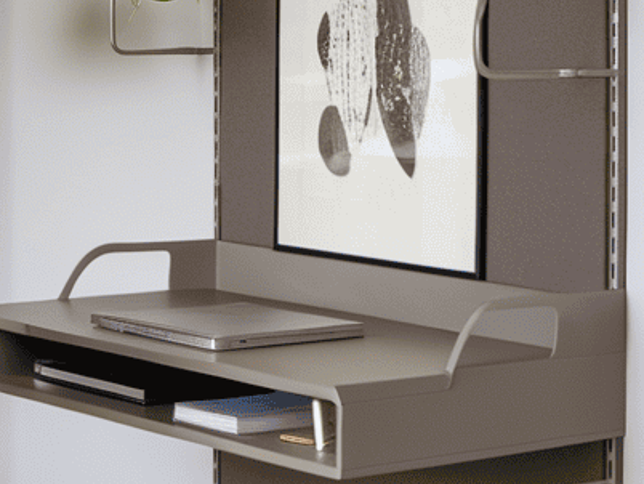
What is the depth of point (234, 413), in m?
2.426
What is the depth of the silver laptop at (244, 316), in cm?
258.0
